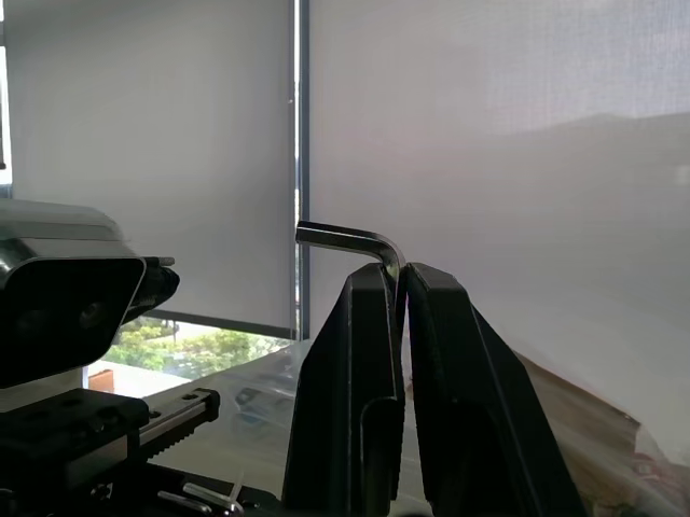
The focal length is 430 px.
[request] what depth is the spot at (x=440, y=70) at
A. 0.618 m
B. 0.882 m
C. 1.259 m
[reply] A
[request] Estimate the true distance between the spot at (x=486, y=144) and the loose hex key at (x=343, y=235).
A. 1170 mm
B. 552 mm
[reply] B
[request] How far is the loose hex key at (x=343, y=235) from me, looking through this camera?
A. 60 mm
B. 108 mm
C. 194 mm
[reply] B
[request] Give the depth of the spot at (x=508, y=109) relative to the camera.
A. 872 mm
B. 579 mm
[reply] B
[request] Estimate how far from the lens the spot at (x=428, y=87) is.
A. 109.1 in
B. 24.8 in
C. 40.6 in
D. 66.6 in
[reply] B
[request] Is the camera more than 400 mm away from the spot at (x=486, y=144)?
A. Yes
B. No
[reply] A
